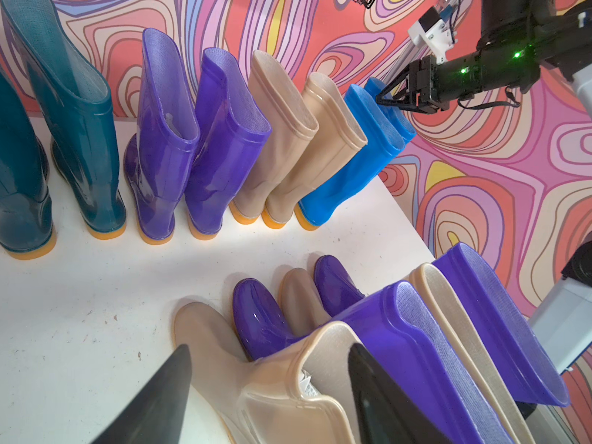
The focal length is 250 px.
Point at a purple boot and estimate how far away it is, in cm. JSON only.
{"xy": [161, 151], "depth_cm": 26.2}
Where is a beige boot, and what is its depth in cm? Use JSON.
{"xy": [274, 91], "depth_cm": 34.7}
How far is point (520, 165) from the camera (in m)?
0.589
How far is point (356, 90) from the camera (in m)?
0.449
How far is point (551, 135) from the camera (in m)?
0.540
